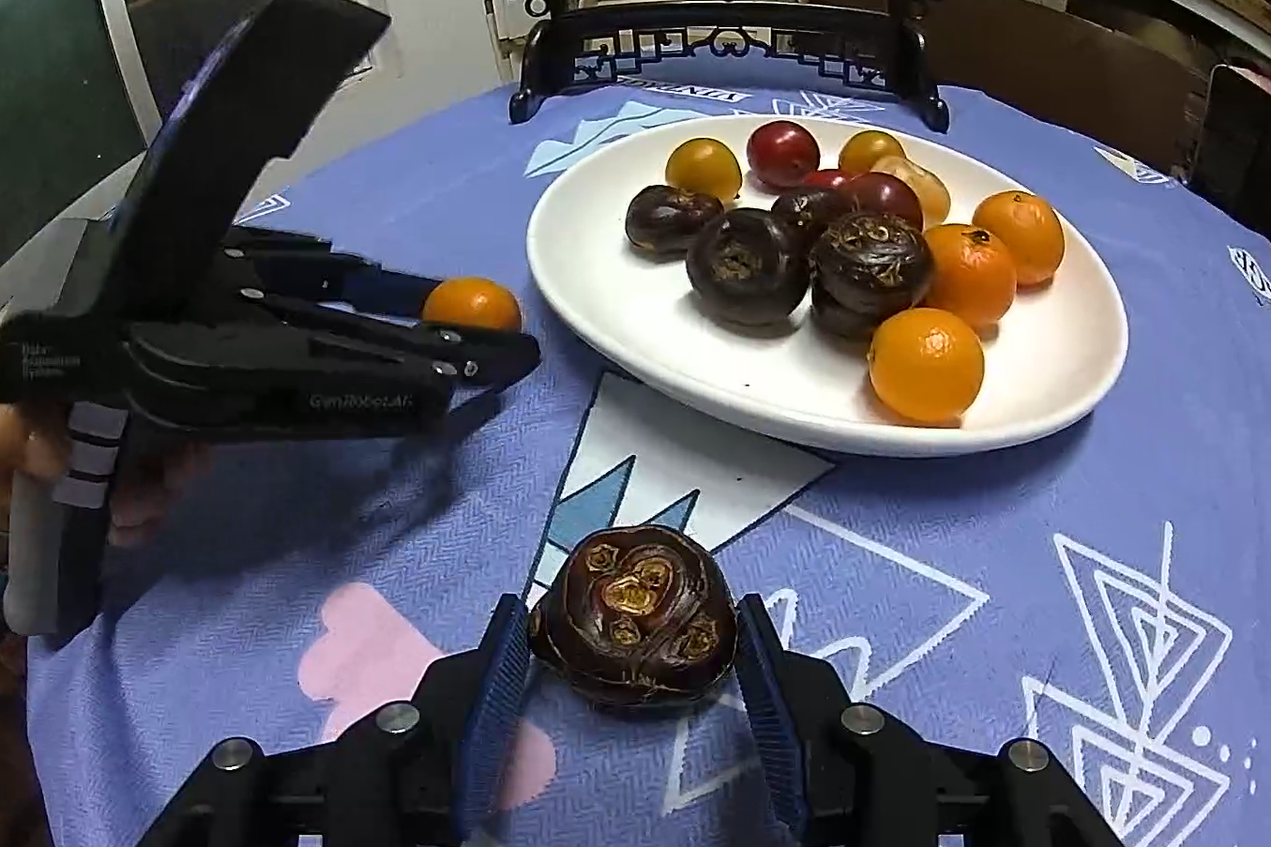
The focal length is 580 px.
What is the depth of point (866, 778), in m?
0.06
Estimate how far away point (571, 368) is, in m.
0.21
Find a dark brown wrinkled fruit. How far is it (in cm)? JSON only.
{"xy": [631, 622], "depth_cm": 10.9}
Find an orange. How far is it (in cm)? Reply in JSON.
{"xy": [923, 351], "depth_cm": 15.2}
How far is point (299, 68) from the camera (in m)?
0.08
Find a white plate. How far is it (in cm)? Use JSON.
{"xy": [1053, 360], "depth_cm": 17.4}
